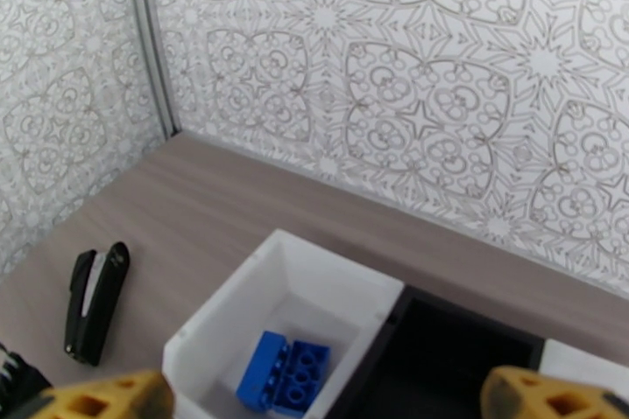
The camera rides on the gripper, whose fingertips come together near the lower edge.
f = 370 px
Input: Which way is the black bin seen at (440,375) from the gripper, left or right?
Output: Right
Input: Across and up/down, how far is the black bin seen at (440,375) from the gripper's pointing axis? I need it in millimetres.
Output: Right by 93 mm and down by 171 mm
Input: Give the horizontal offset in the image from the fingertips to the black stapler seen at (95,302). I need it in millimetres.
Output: Left by 249 mm
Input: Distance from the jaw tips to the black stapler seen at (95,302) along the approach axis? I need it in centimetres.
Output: 18.0 cm
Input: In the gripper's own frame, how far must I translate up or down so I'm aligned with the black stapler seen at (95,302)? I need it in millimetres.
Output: Down by 140 mm
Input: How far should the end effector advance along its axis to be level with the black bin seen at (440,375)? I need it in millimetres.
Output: 133 mm
